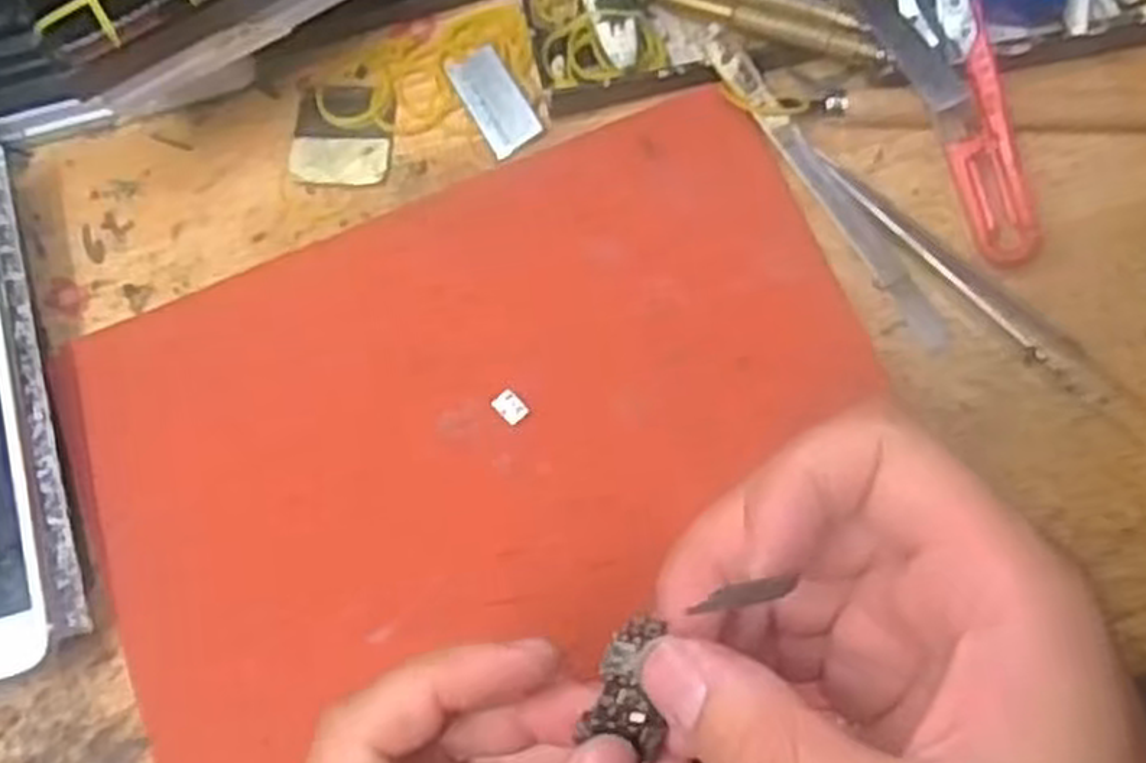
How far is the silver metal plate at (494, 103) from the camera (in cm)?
39.3
